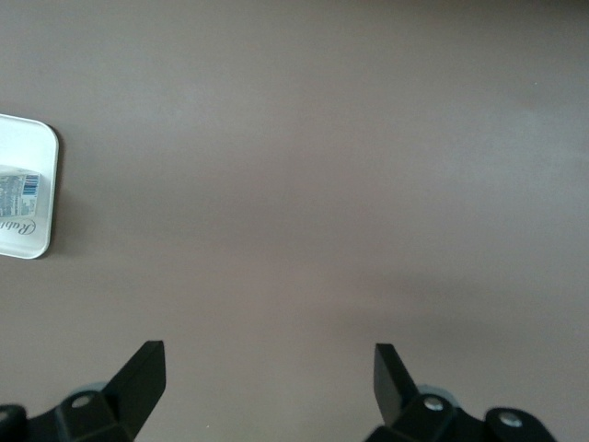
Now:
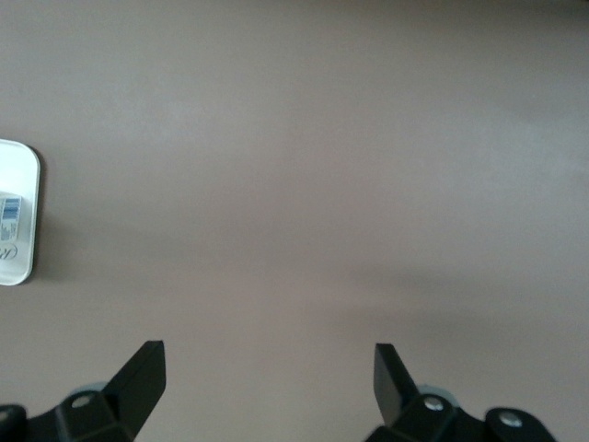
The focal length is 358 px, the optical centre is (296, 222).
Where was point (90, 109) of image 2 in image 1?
[107, 90]
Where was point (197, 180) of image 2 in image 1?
[209, 160]
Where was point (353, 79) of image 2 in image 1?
[362, 65]
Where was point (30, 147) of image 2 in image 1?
[49, 126]
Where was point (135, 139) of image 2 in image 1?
[150, 120]
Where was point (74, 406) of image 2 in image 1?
on the gripper
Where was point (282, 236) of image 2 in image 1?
[290, 216]
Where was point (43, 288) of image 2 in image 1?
[59, 263]
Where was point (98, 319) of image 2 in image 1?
[111, 294]
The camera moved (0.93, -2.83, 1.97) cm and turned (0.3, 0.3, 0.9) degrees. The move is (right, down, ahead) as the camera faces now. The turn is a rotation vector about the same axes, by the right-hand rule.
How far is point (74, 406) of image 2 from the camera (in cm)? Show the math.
Same point in image 1: it moves with the camera, so can't triangulate
Estimated depth ≈ 10.2 cm
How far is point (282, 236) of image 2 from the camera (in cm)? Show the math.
Same point in image 1: (290, 216)
Lens distortion: small
Corrected for the turn = (290, 216) rotated by (-0.3, -0.3, -0.9) degrees = (288, 218)
Shift in y = 218 - 236 = -18 px
Pixels from centre = 218 - 222 = -4 px
Depth = (focal length × move down - pixels from centre × move ahead) / shift = (358 × (-2.83) - (-4) × 1.97) / (-18) = (-1013.14 - (-7.88)) / (-18) = -1005.26 / (-18) = 55.8 cm
